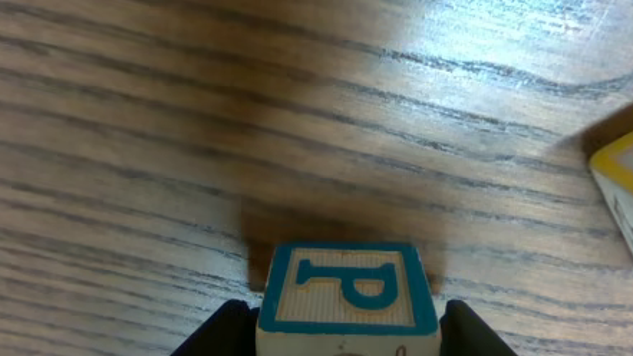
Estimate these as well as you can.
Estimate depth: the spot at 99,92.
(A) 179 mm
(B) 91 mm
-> (B)
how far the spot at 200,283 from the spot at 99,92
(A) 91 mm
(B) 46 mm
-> (B)
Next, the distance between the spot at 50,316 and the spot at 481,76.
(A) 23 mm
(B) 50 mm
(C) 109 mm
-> (C)
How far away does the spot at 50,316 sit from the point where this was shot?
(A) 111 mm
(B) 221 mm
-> (A)
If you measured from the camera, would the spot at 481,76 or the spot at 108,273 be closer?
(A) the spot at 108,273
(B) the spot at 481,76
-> (B)
